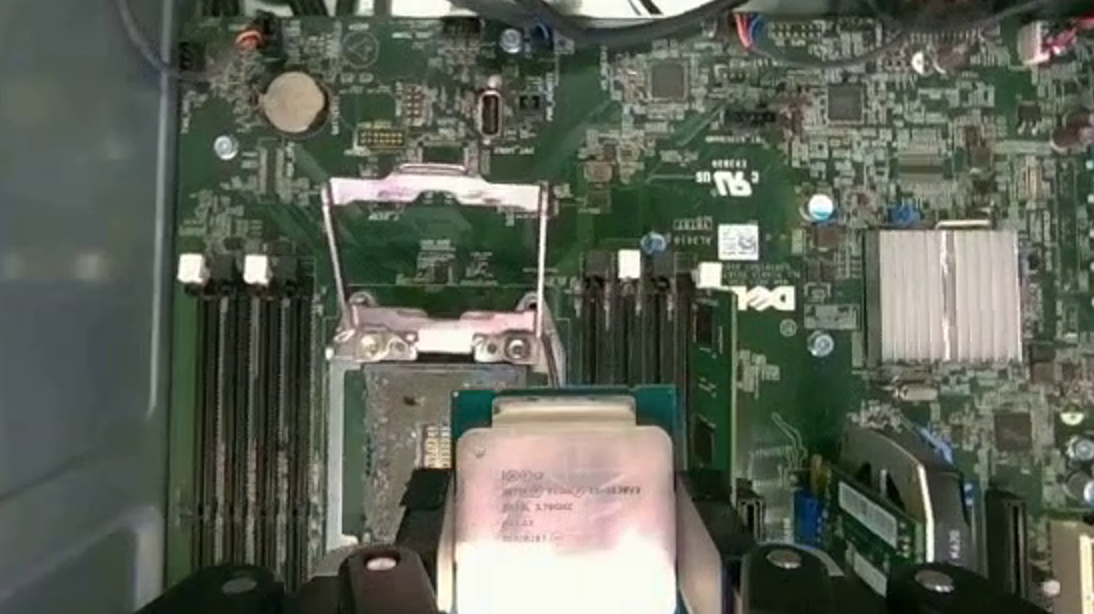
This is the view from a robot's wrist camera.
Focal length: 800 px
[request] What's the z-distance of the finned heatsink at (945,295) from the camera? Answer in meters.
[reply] about 0.245 m
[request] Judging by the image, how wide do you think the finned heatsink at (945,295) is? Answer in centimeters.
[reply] about 4.7 cm
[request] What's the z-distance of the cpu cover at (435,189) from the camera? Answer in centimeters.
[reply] about 21.4 cm
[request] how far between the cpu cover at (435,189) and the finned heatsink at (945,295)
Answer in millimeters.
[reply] about 162 mm
